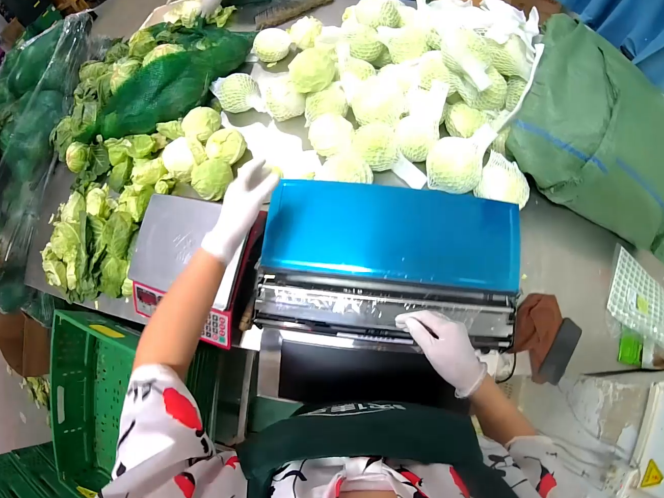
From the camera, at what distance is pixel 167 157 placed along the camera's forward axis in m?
0.724

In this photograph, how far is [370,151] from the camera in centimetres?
68.1

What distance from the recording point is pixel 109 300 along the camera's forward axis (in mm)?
757

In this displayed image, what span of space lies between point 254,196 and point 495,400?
1.463 ft

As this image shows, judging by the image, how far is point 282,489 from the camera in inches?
7.78

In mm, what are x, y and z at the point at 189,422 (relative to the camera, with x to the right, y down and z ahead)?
(-141, 168, 251)

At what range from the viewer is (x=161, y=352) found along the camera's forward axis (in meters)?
0.340

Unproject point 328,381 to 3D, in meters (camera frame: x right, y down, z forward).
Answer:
(-0.006, 0.262, 0.585)

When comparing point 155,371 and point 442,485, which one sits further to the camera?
point 155,371

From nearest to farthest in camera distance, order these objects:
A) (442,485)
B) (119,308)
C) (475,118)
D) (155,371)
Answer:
(442,485)
(155,371)
(475,118)
(119,308)

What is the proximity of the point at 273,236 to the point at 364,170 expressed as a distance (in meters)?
0.252

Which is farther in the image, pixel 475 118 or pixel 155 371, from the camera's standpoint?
pixel 475 118

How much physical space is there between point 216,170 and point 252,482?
0.668 metres

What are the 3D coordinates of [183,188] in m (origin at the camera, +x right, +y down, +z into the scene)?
(-0.422, -0.177, 0.814)

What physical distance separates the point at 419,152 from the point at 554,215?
0.420 metres

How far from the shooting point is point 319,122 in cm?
72.4

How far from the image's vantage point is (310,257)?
570 mm

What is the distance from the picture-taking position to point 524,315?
2.088ft

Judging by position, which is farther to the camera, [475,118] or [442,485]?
[475,118]

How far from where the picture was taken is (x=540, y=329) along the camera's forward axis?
625 mm

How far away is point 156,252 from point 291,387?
438 mm

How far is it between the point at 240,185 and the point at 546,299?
0.720 m

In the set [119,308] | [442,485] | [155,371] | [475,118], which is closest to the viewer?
[442,485]
